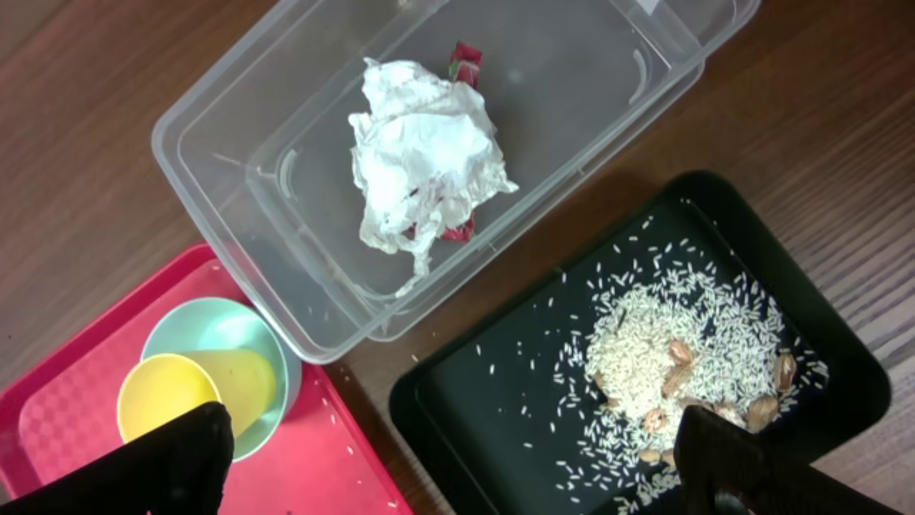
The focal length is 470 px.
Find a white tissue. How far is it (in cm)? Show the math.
Position in the image: (426, 152)
Edges: (359, 186), (492, 136)
Apparent size = sqrt((492 - 359)^2 + (186 - 136)^2) = 142 px
Real size ≈ 9.8 cm
Distance = focal length * real size / apparent size = 470 * 9.8 / 142 = 32.4 cm
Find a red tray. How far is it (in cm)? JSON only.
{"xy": [316, 472], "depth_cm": 36.4}
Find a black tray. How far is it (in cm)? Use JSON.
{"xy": [462, 424], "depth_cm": 35.0}
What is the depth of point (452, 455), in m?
0.350
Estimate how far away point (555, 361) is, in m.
0.340
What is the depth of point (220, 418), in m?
0.091
